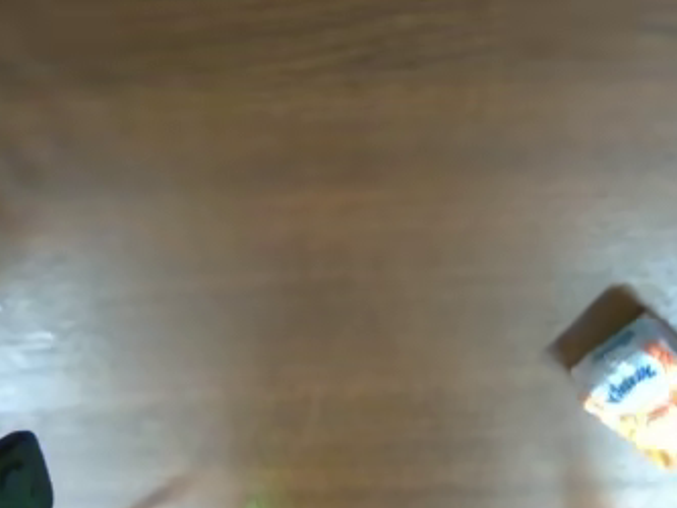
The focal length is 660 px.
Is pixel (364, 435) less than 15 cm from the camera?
No
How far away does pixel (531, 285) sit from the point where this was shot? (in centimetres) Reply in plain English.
31.6 cm.
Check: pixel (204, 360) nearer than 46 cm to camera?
Yes
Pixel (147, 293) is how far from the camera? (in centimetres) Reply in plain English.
Somewhere near 32.4 cm.
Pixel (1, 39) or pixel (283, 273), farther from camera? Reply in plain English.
Pixel (283, 273) is more distant.
